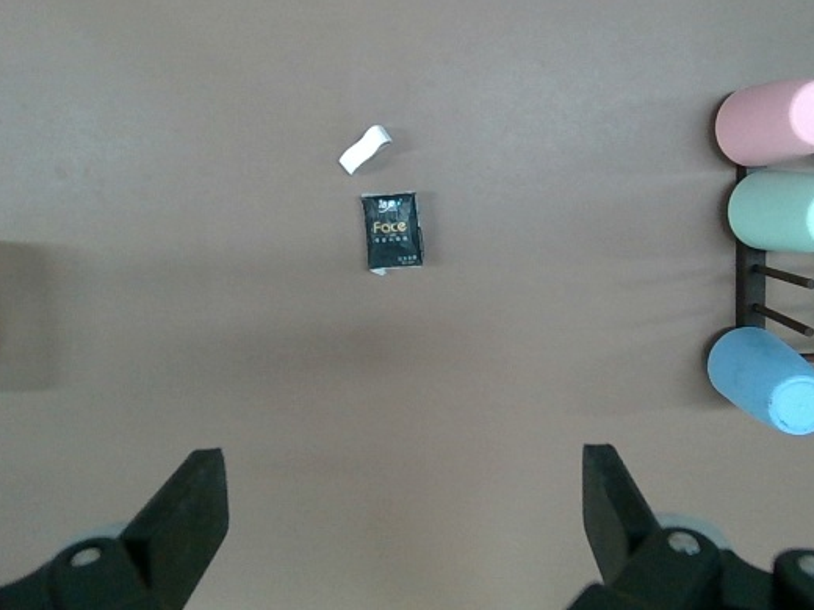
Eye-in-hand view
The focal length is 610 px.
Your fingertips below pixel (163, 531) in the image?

no

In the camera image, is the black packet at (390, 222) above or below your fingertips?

above

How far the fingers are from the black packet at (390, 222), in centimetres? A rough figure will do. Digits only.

43

